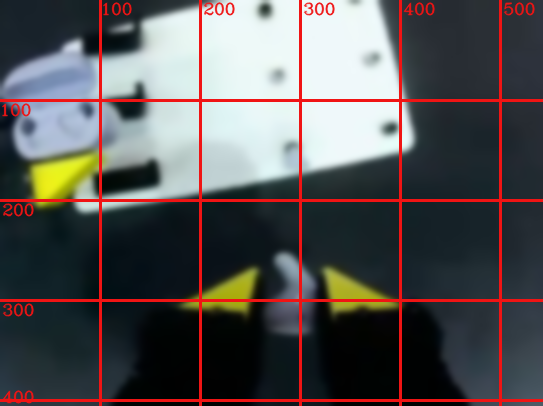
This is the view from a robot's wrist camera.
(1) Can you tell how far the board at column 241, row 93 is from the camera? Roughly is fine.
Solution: 29cm
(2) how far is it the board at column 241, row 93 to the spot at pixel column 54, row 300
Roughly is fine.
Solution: 27cm
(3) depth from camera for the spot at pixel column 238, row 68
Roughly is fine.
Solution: 29cm
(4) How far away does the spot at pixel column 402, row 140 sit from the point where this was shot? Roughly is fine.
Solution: 28cm
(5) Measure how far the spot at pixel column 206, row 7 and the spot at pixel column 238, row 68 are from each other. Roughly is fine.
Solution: 7cm
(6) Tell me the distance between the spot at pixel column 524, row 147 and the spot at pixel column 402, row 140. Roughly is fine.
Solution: 13cm
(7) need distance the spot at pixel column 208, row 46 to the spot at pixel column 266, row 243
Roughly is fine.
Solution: 17cm
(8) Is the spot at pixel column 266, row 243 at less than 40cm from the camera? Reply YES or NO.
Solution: YES
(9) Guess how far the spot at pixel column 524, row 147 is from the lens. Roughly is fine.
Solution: 28cm
